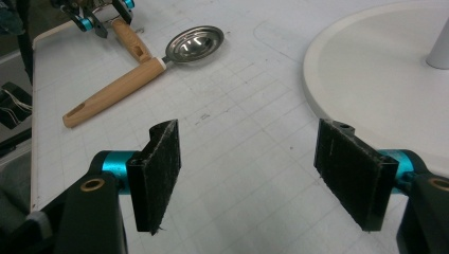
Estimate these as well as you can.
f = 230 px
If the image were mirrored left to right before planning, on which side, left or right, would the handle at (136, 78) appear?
right

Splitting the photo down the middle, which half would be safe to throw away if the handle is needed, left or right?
right

